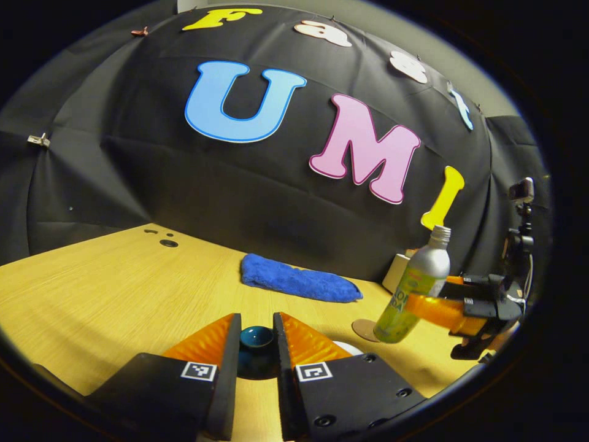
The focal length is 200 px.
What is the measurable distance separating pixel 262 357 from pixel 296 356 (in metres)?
0.03

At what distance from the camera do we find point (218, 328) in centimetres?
10.5

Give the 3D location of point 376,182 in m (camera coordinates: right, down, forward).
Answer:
(0.263, -0.138, 0.575)

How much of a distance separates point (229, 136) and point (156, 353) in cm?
56.0

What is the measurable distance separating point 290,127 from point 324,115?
11.8 centimetres

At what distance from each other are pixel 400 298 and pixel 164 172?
2.148ft

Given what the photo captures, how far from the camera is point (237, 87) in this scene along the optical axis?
433 millimetres

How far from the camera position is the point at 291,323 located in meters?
0.12

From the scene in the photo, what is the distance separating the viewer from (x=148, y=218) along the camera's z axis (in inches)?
20.87

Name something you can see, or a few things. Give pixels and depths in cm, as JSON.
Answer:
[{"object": "teacup lid", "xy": [257, 337], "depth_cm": 11.0}, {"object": "coaster", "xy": [364, 330], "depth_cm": 32.6}, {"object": "blue cloth", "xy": [298, 280], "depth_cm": 46.2}, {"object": "table", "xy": [110, 294], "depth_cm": 16.5}]

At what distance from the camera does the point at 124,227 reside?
0.47 metres

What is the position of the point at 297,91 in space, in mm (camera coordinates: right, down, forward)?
(32, -448, 479)

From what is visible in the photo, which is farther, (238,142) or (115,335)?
(238,142)

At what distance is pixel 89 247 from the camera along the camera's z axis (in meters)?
0.23

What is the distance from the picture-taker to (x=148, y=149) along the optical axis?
434 millimetres

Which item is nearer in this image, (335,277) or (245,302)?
(245,302)

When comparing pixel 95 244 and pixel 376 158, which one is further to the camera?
pixel 376 158

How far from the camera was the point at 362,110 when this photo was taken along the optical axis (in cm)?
51.7
